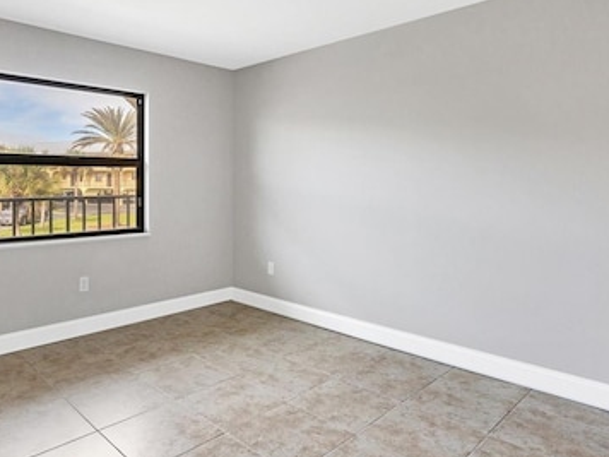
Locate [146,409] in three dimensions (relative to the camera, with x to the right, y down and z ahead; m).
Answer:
(-0.87, 0.97, 2.55)

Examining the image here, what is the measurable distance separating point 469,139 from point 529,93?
438mm

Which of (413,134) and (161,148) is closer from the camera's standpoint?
(413,134)

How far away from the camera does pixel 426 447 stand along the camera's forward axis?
235 cm

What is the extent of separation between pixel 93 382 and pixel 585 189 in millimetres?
3089

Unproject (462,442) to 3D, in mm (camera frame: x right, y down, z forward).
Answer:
(734, 1004, 2415)

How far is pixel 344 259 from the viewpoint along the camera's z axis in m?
3.91

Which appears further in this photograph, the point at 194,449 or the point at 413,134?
the point at 413,134

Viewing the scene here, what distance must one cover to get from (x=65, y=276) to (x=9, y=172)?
0.89 meters

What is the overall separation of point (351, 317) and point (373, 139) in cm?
143

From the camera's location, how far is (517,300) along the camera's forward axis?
3075 mm

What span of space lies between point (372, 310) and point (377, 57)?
195cm

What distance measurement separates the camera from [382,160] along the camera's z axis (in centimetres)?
362

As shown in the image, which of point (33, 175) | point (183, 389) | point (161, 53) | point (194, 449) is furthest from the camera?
point (161, 53)

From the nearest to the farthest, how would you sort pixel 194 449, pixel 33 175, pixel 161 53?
pixel 194 449
pixel 33 175
pixel 161 53

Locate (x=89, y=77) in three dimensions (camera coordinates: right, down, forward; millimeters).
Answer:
(-1735, -1216, 3512)

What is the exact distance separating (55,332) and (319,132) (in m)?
2.64

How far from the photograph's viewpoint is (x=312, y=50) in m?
4.00

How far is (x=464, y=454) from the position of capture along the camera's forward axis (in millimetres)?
2313

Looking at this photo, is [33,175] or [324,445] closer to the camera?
[324,445]

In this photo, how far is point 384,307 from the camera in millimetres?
3687

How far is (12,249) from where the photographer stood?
3.19 m

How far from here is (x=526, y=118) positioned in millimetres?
2939
